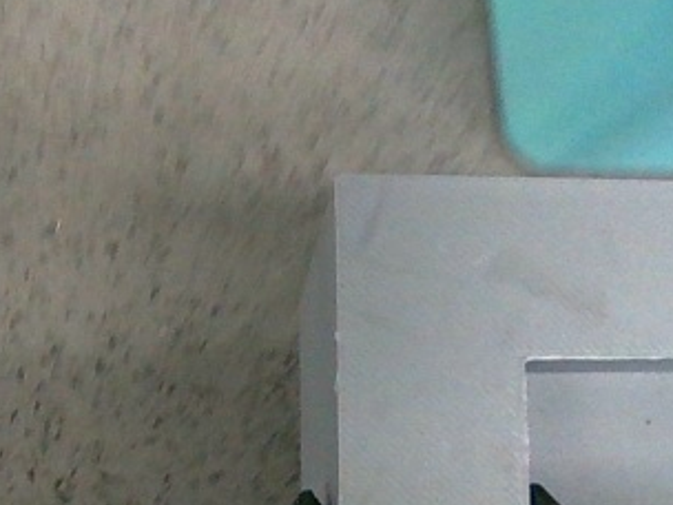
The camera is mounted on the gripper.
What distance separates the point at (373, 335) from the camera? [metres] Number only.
0.089
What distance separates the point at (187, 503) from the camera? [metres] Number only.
0.191
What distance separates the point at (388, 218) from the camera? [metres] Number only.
0.093
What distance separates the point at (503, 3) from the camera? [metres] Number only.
0.224
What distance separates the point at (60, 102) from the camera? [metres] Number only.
0.213
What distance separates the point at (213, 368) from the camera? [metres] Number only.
0.201
